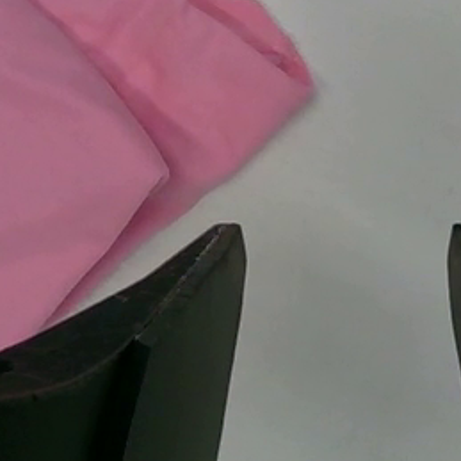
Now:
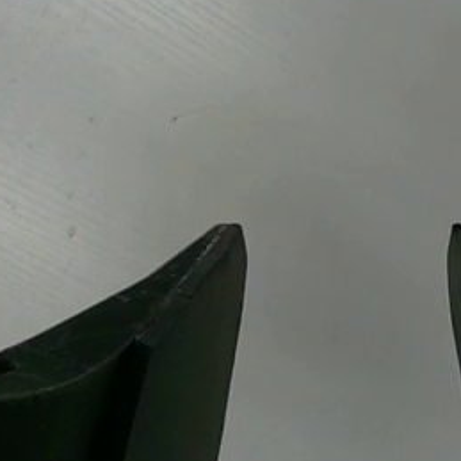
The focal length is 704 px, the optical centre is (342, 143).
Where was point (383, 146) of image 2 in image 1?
[363, 159]
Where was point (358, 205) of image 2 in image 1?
[342, 214]
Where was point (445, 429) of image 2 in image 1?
[435, 427]
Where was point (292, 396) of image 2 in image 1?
[288, 399]
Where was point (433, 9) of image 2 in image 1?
[403, 30]
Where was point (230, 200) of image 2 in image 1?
[222, 213]
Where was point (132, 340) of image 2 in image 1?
on the gripper
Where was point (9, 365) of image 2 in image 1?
on the gripper
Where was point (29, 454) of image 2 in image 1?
on the gripper
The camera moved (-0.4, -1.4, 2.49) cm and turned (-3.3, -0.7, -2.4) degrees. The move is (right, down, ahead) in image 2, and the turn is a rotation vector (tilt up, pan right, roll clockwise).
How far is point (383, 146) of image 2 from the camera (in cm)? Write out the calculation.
In image 1: (363, 159)
Lens distortion: small
Corrected for the turn = (363, 159) rotated by (3.3, 0.7, 2.4) degrees = (372, 119)
Parallax in y = 119 − 146 = -27 px
Pixels from centre = 119 − 143 = -24 px
Depth = (focal length × move down − pixels from centre × move ahead) ÷ parallax = (704 × (-1.4) − (-24) × 2.49) ÷ (-27) = (-985.6 − (-59.76)) ÷ (-27) = -925.84 ÷ (-27) = 34.3 cm
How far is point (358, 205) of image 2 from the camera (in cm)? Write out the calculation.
In image 1: (342, 214)
Lens distortion: small
Corrected for the turn = (342, 214) rotated by (3.3, 0.7, 2.4) degrees = (348, 173)
Parallax in y = 173 − 205 = -32 px
Pixels from centre = 173 − 143 = 30 px
Depth = (focal length × move down − pixels from centre × move ahead) ÷ parallax = (704 × (-1.4) − 30 × 2.49) ÷ (-32) = (-985.6 − 74.7) ÷ (-32) = -1060.3 ÷ (-32) = 33.1 cm
